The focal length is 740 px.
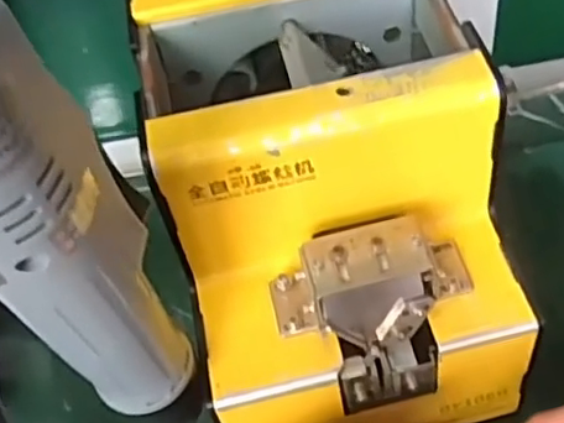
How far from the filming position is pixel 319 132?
0.252m

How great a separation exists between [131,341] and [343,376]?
8.5 cm

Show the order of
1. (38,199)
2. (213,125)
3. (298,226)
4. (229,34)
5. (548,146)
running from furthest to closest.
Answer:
(548,146) > (229,34) > (298,226) > (213,125) > (38,199)

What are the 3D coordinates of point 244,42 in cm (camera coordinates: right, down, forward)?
(-1.5, -7.0, 31.5)

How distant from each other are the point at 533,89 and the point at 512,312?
220mm

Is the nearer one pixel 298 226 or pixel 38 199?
pixel 38 199

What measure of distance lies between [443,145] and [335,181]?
0.134ft

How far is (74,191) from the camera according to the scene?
170mm

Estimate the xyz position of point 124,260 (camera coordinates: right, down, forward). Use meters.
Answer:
(-0.042, 0.013, 0.204)

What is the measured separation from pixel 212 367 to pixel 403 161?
10.3cm

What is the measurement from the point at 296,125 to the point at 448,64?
0.192 feet

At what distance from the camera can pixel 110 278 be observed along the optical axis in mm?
196

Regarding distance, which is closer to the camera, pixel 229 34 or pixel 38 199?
pixel 38 199

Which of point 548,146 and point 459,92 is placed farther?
point 548,146

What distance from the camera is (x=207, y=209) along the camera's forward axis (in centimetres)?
26.8

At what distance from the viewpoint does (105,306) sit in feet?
0.649

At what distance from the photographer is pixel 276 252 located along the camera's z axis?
0.290 meters

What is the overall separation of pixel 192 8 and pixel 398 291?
141mm

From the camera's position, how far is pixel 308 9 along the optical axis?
314mm

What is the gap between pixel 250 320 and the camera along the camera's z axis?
28.2cm

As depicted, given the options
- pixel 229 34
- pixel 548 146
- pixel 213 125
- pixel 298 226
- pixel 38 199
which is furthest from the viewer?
pixel 548 146

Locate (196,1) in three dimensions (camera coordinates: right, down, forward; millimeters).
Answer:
(-34, -85, 308)

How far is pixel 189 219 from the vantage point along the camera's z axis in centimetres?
27.1
